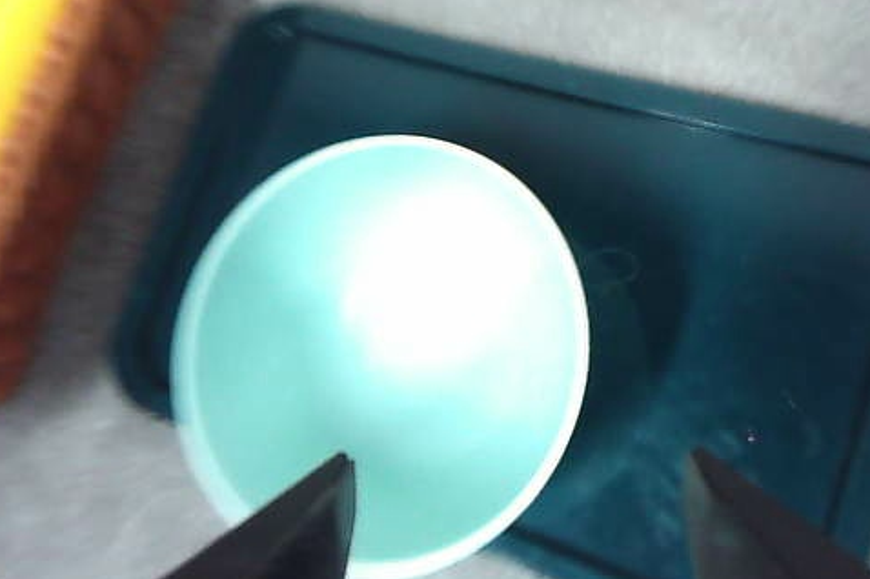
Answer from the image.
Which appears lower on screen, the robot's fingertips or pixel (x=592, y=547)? Pixel (x=592, y=547).
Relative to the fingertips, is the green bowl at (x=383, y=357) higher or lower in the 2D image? Higher.
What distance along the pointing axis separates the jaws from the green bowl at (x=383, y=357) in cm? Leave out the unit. 15.0
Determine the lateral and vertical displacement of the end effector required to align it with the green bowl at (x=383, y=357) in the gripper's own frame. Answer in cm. 4.6 to the left, 5.5 down
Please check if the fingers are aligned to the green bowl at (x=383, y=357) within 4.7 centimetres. No.
